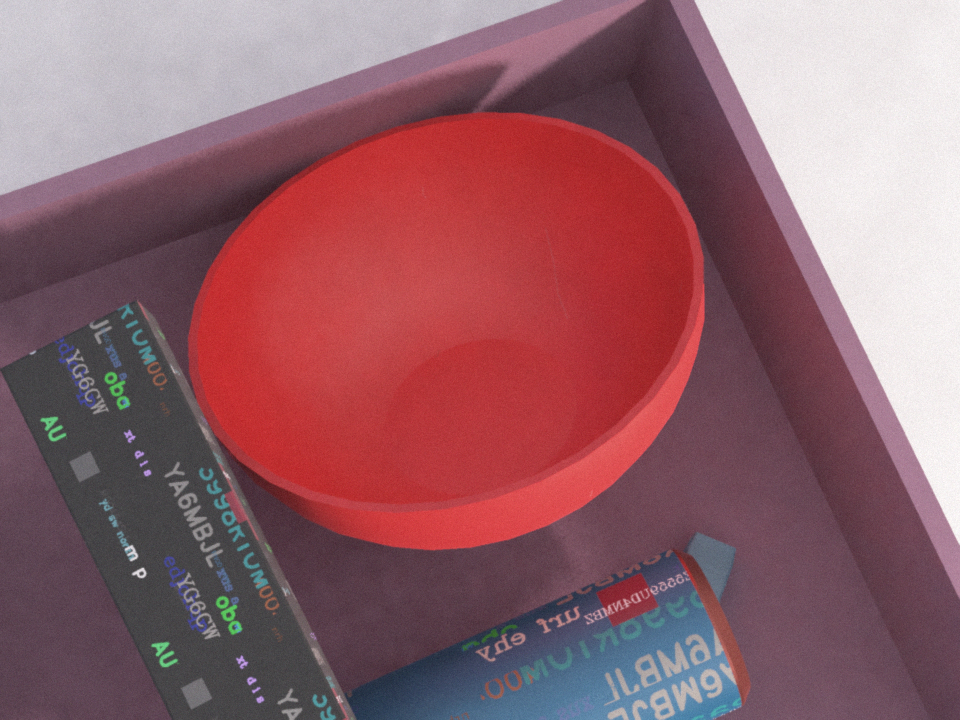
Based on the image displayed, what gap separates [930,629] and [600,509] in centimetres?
11.6

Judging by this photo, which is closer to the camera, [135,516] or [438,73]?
[135,516]

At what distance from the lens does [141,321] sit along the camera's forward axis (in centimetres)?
63.9

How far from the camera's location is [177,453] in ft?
2.081

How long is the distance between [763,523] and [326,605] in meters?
0.151

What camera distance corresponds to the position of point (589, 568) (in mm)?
741

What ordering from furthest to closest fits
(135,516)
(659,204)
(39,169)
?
(39,169)
(659,204)
(135,516)

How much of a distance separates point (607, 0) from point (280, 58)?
5.09 inches

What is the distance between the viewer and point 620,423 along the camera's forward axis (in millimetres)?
641

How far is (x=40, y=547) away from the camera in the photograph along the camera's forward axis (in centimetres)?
72.4

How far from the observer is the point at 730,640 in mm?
667

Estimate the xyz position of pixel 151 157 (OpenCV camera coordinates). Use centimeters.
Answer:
(-10.2, -6.3, 69.1)

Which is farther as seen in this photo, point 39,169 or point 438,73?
point 39,169

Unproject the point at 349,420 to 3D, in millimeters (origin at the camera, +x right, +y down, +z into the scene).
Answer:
(-43, 20, 738)

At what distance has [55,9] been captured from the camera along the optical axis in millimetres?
784

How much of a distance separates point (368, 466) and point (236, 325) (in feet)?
0.207

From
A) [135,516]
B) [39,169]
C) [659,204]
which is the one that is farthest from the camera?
[39,169]

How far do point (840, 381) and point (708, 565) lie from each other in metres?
0.079

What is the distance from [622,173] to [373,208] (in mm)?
89

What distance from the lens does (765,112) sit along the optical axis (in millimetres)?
801

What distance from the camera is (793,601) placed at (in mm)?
746

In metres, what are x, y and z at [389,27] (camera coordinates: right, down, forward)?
(-0.032, -0.119, 0.795)
